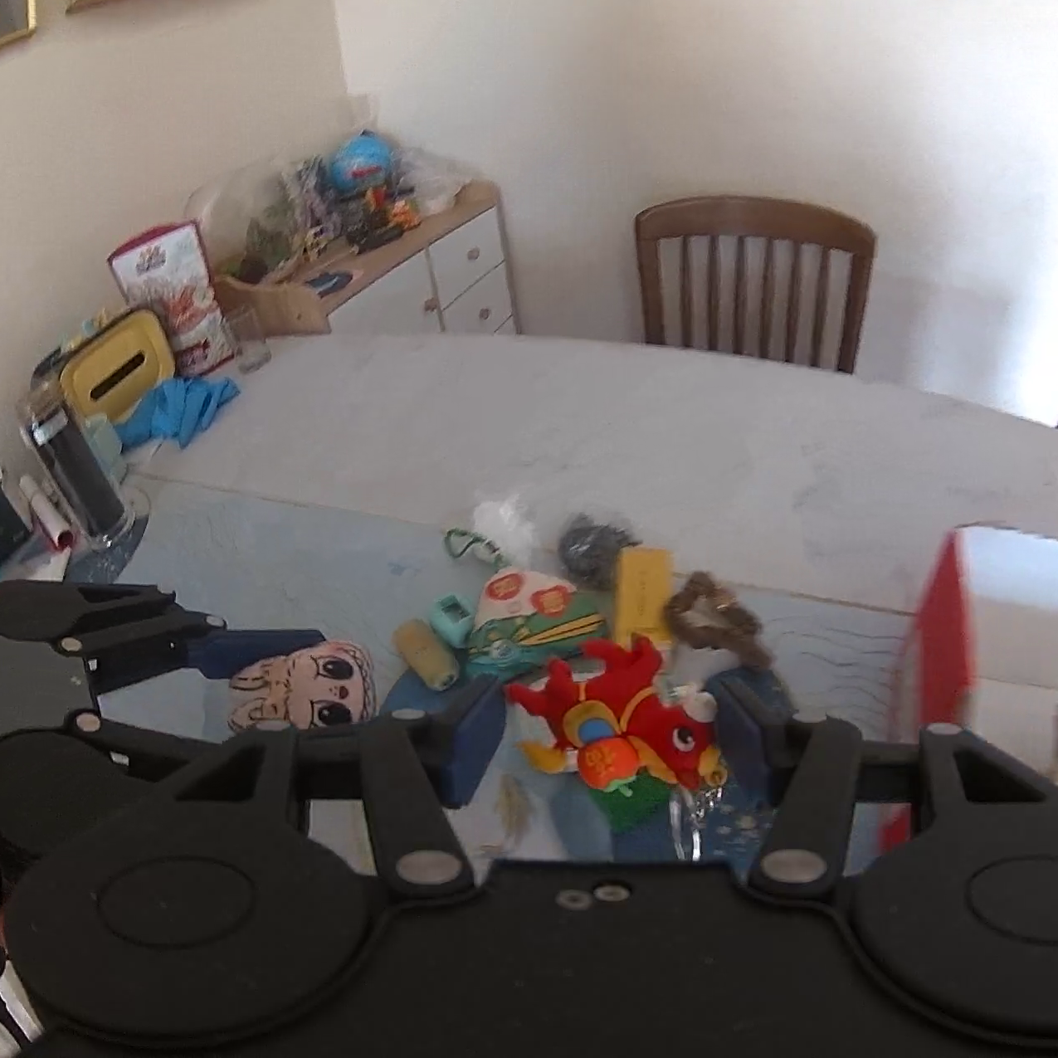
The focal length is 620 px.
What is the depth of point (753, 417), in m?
0.519
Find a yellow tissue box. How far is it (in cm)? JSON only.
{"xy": [116, 368], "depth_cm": 58.8}
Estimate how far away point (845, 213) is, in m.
1.003
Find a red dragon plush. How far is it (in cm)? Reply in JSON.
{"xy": [627, 717], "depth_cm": 13.0}
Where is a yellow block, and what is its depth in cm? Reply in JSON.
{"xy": [643, 597], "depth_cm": 34.7}
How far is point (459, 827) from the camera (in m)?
0.284
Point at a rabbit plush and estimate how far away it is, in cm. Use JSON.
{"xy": [308, 685], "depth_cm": 17.6}
